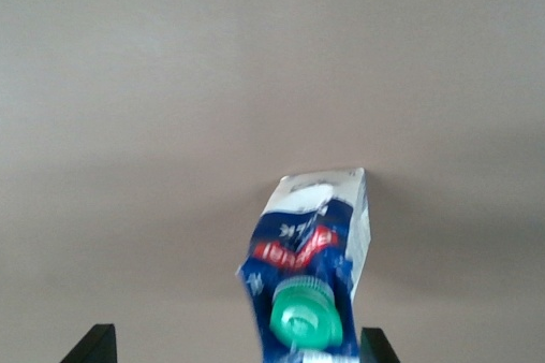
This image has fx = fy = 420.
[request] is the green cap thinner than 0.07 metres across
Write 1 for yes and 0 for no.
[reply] 1
